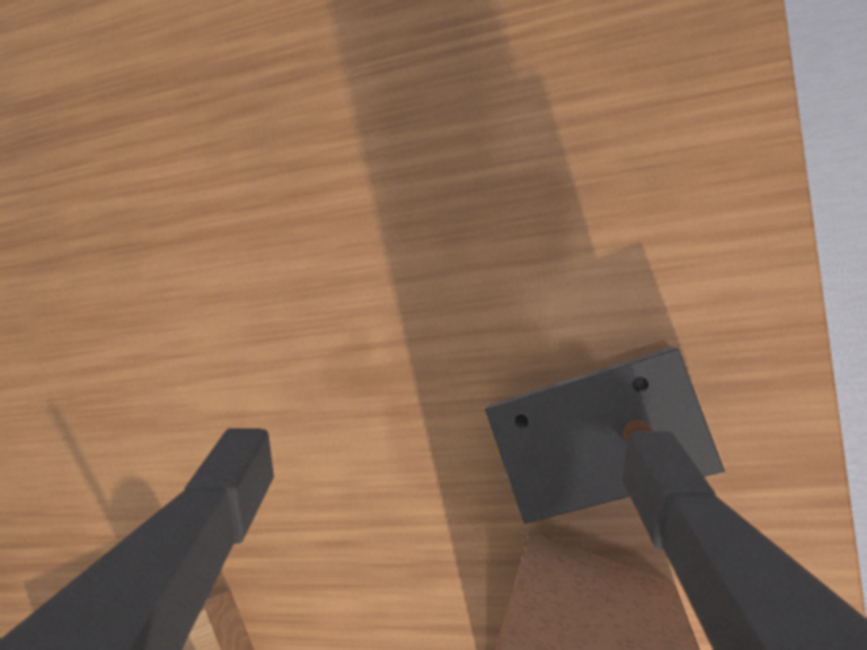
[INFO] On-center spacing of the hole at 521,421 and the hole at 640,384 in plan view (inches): 2
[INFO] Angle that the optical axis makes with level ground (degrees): 75
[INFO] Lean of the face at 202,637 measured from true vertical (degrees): 90
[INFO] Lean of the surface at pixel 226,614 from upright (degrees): 0
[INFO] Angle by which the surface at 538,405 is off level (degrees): 0
